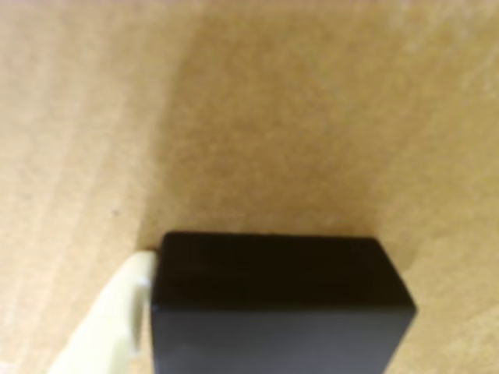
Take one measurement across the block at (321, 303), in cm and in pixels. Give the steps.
Physical span: about 3.9 cm
Edges: (152, 303), (413, 303)
Span in pixels = 413 - 152 = 261 px
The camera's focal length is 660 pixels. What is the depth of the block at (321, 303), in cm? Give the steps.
Depth = focal length * physical span / span in pixels = 660 * 3.9 / 261 = 9.9 cm
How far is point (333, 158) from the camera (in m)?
0.10
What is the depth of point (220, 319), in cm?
9.5
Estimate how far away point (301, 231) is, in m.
0.11
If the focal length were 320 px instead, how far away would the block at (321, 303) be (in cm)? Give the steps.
Depth = focal length * physical span / span in pixels = 320 * 3.9 / 261 = 4.8 cm
